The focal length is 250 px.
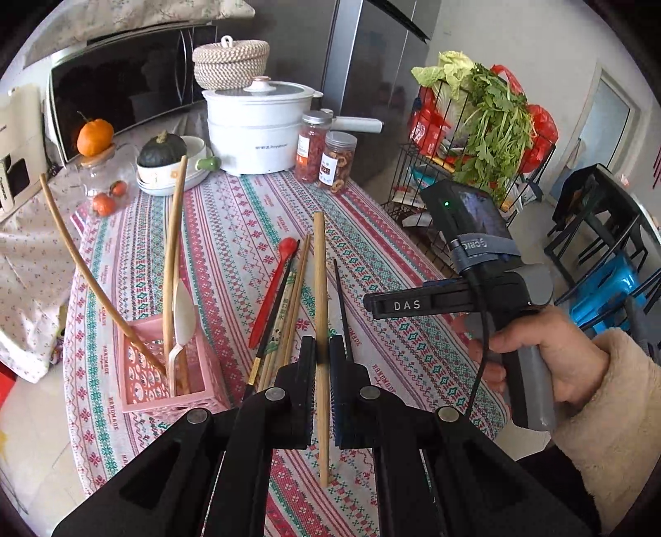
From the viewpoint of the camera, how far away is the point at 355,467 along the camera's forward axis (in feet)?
0.658

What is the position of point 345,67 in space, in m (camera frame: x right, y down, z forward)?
(0.059, -0.564, 0.499)

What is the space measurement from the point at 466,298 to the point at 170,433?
17.9 centimetres

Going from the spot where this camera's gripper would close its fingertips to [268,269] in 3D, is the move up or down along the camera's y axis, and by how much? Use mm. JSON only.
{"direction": "up", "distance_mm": 48}

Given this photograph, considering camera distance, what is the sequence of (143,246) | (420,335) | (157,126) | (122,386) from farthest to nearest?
(157,126) > (143,246) > (420,335) > (122,386)

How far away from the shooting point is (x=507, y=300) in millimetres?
131

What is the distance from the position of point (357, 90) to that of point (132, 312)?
77.8 cm

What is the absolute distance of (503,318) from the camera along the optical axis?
0.139 metres

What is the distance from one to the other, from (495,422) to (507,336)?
210 mm

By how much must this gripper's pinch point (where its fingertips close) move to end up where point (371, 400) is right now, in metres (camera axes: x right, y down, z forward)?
(0.016, 0.005, -0.056)

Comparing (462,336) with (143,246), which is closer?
(462,336)

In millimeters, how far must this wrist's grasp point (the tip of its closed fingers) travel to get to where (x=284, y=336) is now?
167

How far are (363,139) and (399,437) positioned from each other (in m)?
0.979

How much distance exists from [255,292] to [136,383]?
197 mm

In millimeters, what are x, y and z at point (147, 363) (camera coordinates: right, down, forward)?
(-160, 77, 182)

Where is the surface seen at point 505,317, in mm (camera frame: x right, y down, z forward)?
(124, 26, 138)

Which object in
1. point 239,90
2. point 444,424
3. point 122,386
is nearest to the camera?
point 444,424

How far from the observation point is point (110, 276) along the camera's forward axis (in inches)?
11.48

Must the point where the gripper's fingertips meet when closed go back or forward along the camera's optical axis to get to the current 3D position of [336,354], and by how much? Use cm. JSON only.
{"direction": "back", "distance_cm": 2.5}

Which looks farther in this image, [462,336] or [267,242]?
[267,242]

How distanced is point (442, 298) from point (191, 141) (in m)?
0.556

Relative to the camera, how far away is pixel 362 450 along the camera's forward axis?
0.213 m

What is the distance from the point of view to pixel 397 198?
2.024 feet

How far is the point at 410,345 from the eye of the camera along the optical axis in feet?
0.982

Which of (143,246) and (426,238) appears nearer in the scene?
(143,246)

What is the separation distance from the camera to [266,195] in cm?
46.5

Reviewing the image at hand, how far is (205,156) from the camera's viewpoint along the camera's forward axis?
43.3 cm
